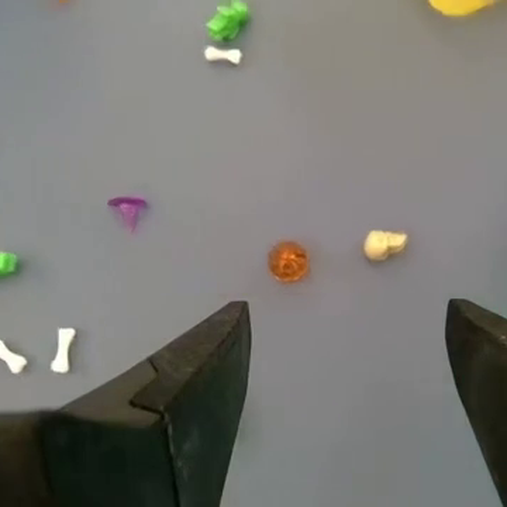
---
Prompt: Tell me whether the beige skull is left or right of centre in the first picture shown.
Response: right

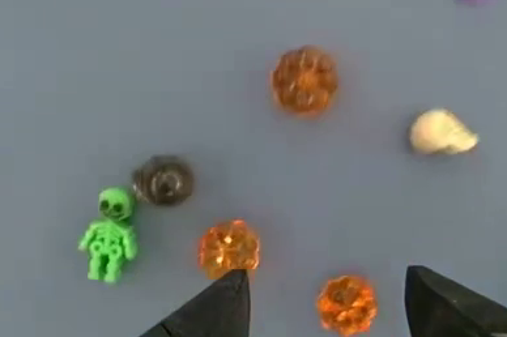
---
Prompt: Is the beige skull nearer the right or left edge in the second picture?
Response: right

